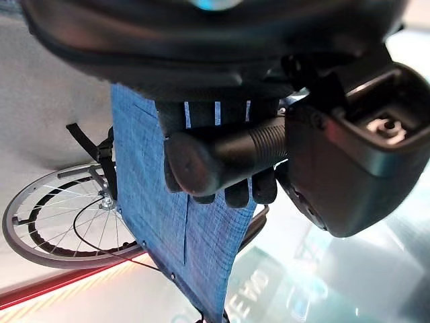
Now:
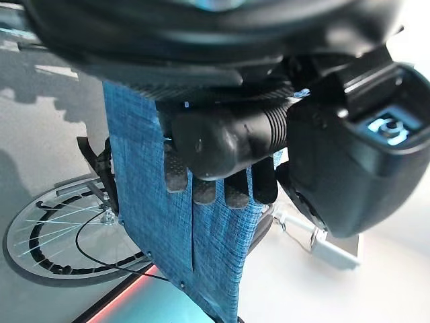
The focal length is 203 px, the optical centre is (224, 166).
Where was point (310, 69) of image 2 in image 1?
on the gripper
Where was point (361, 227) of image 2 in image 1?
on the gripper
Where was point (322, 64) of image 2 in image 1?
on the gripper
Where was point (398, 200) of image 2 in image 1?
on the gripper
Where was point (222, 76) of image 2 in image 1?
on the gripper
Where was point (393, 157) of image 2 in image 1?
on the gripper
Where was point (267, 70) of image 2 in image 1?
on the gripper
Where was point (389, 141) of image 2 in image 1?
on the gripper
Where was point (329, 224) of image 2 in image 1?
on the gripper
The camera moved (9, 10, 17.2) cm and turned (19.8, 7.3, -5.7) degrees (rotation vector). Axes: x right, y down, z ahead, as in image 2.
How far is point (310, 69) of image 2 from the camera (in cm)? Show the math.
Match in image 1: it moves with the camera, so can't triangulate
Estimated depth: about 5.7 cm
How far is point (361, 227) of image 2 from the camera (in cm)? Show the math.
Match in image 1: it moves with the camera, so can't triangulate
Estimated depth: about 7.3 cm
